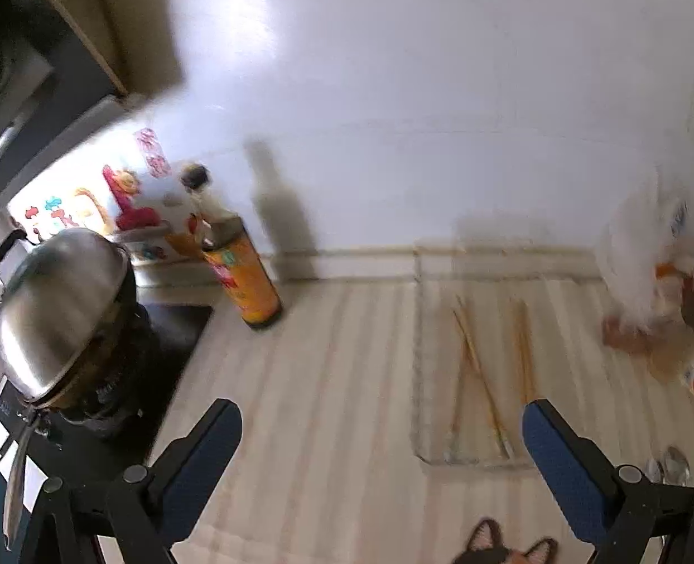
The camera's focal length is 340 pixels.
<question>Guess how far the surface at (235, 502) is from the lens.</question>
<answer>0.299 m</answer>
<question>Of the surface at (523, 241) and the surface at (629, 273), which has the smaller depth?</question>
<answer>the surface at (629, 273)</answer>
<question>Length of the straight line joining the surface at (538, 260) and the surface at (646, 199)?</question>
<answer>0.182 m</answer>
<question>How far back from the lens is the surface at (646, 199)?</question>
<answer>0.265 m</answer>
